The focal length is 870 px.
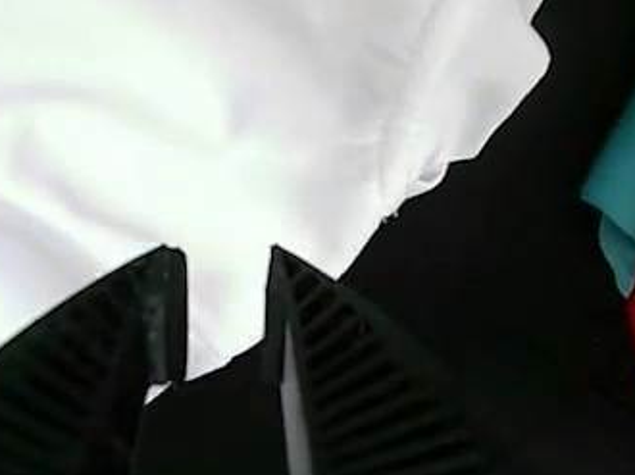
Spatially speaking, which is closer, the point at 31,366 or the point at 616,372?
the point at 31,366

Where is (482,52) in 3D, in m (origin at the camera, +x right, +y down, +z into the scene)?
(0.039, -0.044, 0.209)

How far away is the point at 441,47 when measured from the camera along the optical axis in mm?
208

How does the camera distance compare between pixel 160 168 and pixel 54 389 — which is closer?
pixel 54 389

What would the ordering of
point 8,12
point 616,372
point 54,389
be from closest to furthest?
point 54,389
point 8,12
point 616,372

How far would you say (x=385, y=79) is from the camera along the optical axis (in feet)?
0.69

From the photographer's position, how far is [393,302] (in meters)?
0.23

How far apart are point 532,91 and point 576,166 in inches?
0.91

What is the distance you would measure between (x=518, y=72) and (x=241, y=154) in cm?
6.9

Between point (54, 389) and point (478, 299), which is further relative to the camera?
point (478, 299)

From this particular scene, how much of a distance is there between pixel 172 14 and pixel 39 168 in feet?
0.16

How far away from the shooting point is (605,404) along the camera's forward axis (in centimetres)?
25.1

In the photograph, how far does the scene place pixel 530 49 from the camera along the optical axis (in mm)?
210

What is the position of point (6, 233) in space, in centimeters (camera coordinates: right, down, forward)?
(-7.6, 0.0, 21.0)

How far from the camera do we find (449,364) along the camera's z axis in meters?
0.24

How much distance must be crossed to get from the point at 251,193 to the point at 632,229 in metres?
0.09

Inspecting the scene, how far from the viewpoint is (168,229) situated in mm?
217

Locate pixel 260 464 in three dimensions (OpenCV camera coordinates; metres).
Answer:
(-0.016, 0.062, 0.248)

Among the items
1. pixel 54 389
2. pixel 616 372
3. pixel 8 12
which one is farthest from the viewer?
pixel 616 372

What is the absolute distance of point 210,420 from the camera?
24.1cm

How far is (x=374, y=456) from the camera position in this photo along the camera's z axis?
9.3 cm

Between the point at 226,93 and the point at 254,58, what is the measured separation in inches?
0.43
